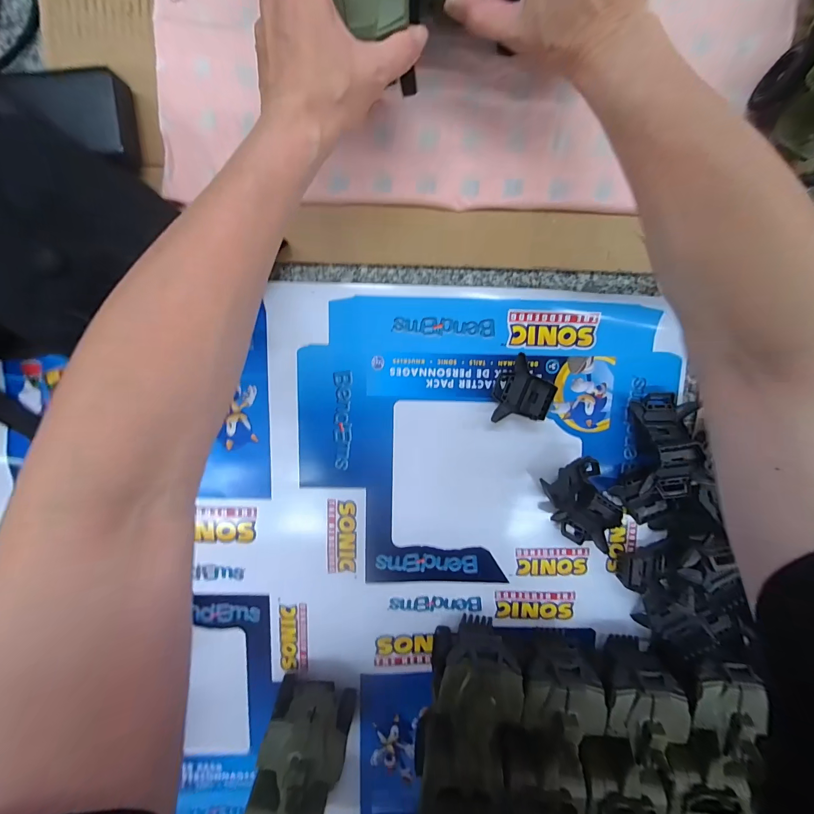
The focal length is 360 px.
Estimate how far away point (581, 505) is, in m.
0.348
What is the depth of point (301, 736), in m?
0.328
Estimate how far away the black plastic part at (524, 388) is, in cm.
35.5
